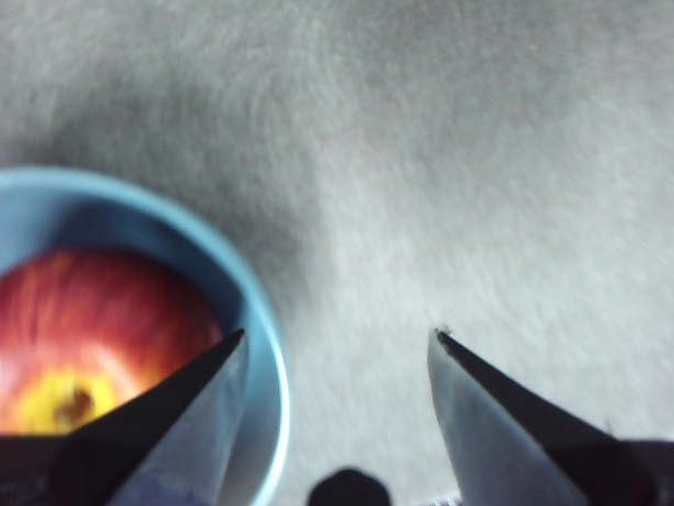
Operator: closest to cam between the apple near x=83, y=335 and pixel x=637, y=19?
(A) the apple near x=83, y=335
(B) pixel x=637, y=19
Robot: (A)
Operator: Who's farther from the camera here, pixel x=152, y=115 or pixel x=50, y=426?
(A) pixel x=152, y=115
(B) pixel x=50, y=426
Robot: (A)
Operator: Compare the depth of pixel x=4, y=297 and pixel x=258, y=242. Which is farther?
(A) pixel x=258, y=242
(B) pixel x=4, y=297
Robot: (A)
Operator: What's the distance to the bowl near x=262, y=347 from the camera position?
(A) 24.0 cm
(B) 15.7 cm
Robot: (B)
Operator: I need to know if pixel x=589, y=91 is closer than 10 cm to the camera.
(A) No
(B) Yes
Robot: (A)
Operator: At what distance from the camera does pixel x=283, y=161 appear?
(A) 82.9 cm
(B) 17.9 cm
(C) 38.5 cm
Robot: (B)
